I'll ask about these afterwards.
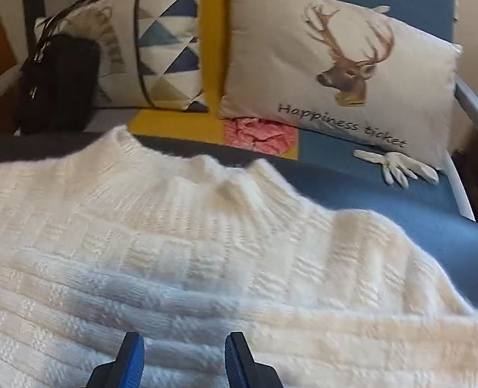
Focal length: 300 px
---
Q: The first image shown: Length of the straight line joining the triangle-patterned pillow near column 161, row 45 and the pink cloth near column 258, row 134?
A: 28.6 centimetres
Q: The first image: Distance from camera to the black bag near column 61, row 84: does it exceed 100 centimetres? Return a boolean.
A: false
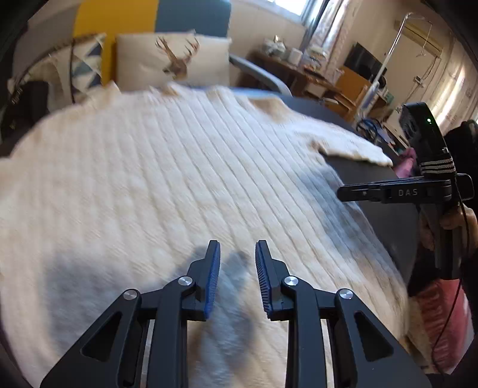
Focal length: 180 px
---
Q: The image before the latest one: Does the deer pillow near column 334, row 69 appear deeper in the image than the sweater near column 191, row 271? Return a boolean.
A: true
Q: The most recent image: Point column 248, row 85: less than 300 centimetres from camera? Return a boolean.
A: true
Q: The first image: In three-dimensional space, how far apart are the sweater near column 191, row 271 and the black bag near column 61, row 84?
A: 58.7 centimetres
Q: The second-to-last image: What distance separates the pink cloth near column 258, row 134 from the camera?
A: 60.3 centimetres
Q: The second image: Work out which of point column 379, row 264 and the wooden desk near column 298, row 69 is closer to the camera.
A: point column 379, row 264
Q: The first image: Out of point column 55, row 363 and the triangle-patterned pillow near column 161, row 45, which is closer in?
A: point column 55, row 363
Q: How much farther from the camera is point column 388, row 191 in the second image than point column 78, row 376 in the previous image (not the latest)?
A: 4.4 centimetres
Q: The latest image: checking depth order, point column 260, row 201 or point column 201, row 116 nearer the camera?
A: point column 260, row 201
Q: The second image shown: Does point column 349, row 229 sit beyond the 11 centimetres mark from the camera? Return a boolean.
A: true
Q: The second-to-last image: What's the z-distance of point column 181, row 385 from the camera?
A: 11.1 centimetres
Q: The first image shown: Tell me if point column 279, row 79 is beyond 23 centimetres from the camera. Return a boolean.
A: true
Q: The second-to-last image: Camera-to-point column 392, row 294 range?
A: 16.3 centimetres
